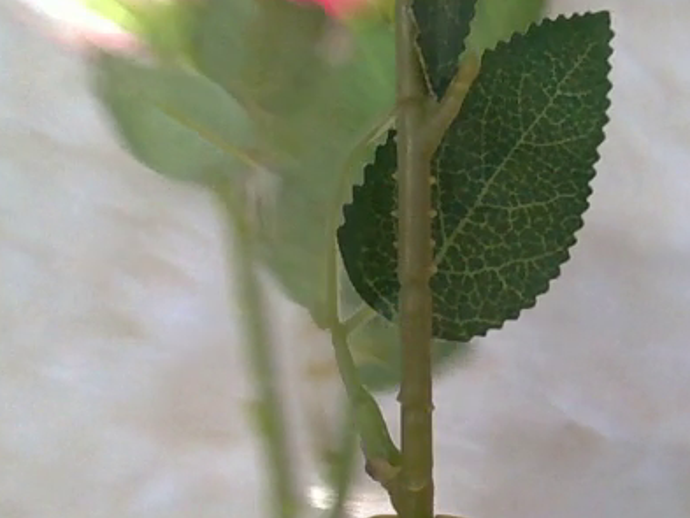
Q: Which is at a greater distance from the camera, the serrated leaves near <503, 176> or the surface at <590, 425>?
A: The surface at <590, 425>
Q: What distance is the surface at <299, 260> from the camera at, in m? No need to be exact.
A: 0.22 m
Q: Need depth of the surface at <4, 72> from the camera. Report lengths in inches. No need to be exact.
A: 11 in
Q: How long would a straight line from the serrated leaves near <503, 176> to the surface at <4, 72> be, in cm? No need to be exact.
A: 24 cm
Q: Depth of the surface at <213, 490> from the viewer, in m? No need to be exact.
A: 0.21 m
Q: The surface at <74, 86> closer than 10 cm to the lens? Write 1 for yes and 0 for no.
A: 0
